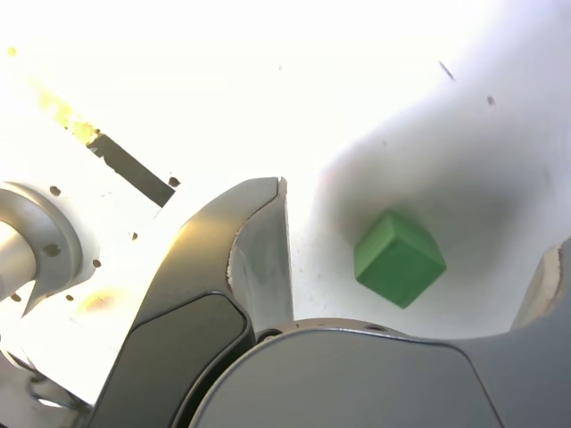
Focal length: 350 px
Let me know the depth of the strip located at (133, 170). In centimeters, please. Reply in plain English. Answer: The camera is separated from the strip located at (133, 170) by 25.6 cm.
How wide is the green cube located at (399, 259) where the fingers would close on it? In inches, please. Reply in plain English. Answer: The span of the green cube located at (399, 259) from edge to edge is 2.1 in.
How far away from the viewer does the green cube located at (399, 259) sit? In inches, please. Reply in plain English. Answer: Along the camera's viewing axis, the green cube located at (399, 259) is 8.1 in out.
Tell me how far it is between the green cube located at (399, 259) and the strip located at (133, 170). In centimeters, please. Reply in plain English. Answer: The strip located at (133, 170) lies at a distance from the green cube located at (399, 259) of about 19.5 cm.
